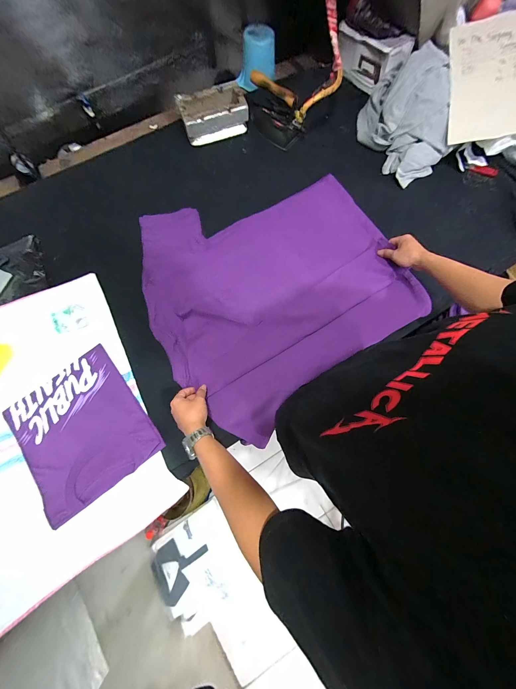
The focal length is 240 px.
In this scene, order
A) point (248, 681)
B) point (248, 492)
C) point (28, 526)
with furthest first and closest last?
point (248, 681) → point (28, 526) → point (248, 492)

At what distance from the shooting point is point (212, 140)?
2.669 feet

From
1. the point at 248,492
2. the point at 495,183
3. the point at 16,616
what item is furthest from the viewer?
the point at 495,183

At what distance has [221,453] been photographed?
436mm

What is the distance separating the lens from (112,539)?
60.9 centimetres

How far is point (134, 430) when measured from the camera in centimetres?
58.3

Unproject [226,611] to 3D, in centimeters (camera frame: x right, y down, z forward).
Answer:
(-13.7, 114.9, 101.4)

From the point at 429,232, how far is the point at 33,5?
4.603ft

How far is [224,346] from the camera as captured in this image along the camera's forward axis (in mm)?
636

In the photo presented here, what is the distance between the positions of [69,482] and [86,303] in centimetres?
45.2

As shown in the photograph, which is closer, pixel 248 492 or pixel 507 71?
pixel 248 492

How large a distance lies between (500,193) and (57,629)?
1801mm

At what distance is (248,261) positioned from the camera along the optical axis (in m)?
0.710

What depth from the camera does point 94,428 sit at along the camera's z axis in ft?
1.894

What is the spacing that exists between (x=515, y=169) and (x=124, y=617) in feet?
6.470

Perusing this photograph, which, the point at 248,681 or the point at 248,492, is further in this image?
the point at 248,681

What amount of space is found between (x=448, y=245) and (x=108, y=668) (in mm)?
1658

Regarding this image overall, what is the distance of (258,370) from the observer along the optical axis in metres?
0.631

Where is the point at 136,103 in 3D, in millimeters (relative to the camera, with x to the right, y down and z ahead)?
(-533, -1058, 1037)

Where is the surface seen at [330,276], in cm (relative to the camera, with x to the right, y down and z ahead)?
(21.8, -20.3, 70.5)

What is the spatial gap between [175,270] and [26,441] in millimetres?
566

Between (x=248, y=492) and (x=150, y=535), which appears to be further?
(x=150, y=535)

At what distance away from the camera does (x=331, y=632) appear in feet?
0.657
